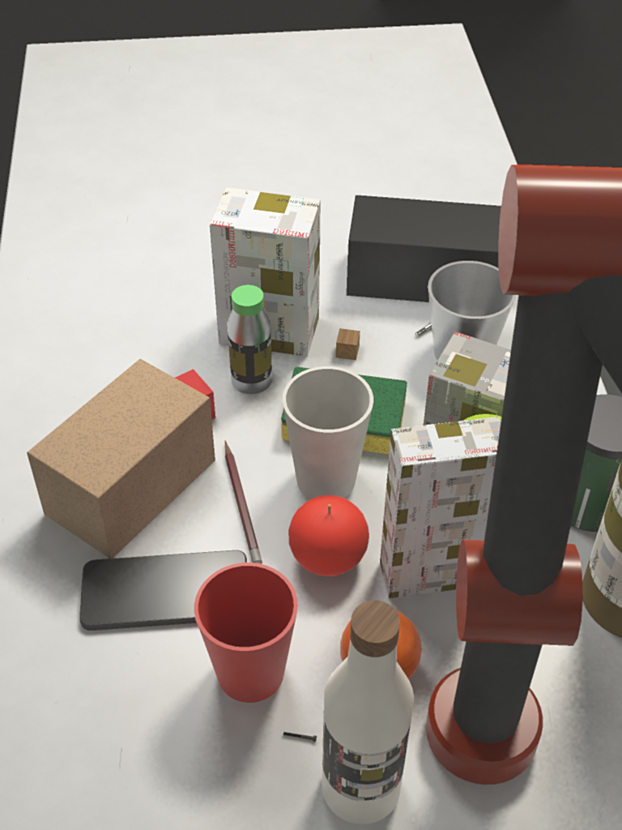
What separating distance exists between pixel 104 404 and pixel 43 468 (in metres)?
0.082

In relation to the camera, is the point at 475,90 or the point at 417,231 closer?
the point at 417,231

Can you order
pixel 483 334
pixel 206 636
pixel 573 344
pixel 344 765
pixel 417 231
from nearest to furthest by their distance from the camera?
pixel 573 344
pixel 344 765
pixel 206 636
pixel 483 334
pixel 417 231

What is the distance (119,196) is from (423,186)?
0.370m

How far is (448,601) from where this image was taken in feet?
3.140

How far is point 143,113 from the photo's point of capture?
146.8cm

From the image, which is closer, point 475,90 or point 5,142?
point 475,90

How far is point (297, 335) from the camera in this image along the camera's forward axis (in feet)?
3.737

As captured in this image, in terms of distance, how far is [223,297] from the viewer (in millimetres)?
1121

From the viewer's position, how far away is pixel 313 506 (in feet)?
3.109

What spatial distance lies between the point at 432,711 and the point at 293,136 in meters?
0.834

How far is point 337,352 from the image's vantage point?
1.152 m

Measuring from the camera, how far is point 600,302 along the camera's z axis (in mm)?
559

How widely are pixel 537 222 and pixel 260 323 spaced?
1.777 ft

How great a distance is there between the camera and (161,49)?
5.180 feet

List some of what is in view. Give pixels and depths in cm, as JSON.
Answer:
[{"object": "bottle", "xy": [249, 341], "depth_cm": 106.9}, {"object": "phone", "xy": [146, 588], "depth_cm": 95.4}]

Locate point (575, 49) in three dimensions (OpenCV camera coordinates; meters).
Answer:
(0.763, -1.053, 3.205)

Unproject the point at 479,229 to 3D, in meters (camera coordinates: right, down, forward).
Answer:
(0.178, -0.197, 1.180)
